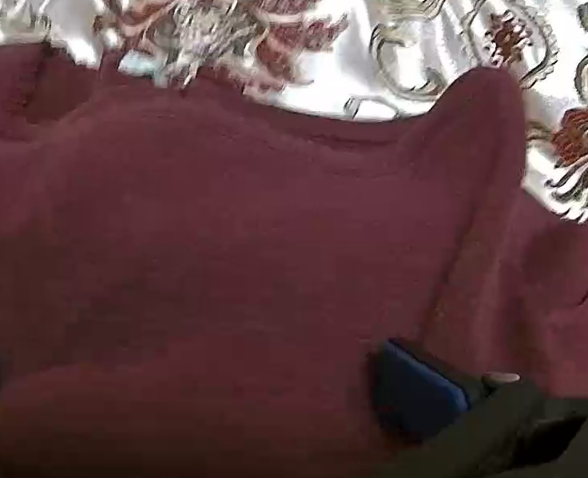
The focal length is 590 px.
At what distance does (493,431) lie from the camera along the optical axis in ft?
0.265

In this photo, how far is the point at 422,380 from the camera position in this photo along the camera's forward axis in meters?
0.118

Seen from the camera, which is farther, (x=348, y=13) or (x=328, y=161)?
(x=348, y=13)

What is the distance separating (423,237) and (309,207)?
40 mm

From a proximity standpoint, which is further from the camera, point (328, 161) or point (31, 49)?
point (31, 49)

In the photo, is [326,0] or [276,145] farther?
[326,0]

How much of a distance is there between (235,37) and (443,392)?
0.914 feet

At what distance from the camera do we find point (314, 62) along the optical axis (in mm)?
335

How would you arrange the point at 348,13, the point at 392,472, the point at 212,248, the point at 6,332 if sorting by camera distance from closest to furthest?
1. the point at 392,472
2. the point at 6,332
3. the point at 212,248
4. the point at 348,13

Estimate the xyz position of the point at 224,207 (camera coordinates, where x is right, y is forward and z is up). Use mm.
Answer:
(-23, 198, 10)

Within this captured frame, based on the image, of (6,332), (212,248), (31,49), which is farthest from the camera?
(31,49)

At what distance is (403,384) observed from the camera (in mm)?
126

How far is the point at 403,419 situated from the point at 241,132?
146 millimetres

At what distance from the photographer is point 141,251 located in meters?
0.181

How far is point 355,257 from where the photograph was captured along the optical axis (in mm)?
191

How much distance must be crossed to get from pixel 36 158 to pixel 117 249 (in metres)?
0.065

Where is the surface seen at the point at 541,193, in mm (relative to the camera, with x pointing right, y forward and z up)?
(117, 268, 20)

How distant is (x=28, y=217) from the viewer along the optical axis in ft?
0.611

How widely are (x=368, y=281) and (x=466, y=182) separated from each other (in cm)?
6.7

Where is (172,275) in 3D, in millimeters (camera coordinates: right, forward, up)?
(-36, 176, -11)

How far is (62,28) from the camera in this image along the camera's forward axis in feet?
1.160

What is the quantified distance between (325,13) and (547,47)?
13.8cm

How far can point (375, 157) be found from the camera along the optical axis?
0.772ft
